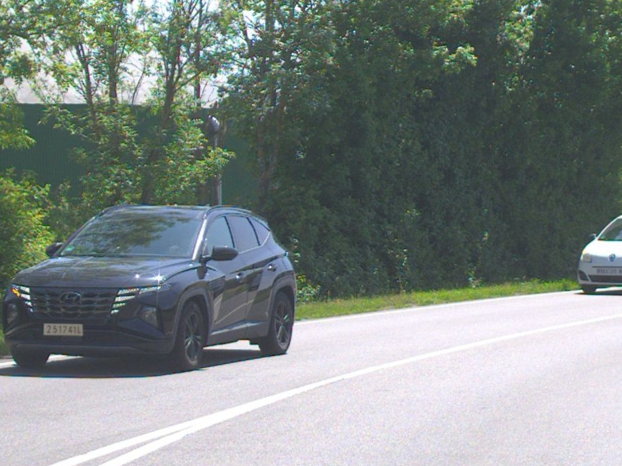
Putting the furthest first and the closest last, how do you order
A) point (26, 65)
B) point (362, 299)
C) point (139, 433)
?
point (362, 299) > point (26, 65) > point (139, 433)

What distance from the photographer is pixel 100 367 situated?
22572mm

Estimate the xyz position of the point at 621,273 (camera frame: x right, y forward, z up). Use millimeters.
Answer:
(5652, 42237, -725)

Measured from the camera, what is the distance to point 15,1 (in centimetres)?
3175

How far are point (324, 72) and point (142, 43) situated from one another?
5162mm

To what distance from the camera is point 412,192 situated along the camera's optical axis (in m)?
42.4

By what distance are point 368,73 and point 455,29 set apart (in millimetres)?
3125

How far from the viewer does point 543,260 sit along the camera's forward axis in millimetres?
46427

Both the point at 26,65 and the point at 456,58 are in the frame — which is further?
the point at 456,58

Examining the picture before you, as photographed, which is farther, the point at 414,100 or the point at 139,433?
the point at 414,100

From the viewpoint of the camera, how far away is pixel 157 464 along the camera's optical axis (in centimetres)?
1432

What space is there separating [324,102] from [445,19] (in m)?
3.56

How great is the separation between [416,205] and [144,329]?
20.4 m

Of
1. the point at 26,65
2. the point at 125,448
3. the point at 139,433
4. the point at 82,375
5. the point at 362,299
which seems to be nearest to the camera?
the point at 125,448

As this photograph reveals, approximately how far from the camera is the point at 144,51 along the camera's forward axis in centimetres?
3560

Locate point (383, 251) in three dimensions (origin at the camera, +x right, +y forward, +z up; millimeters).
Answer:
(1265, 40505, -322)

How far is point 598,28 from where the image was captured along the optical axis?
4625cm

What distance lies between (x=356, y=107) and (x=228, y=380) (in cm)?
2001

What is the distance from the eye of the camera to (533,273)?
149 ft

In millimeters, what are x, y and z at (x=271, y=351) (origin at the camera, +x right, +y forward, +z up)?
(-420, 24978, -1261)

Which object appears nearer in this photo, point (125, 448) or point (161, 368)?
point (125, 448)

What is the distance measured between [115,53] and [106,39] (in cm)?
395

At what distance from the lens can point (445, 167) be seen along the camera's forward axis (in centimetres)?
4328
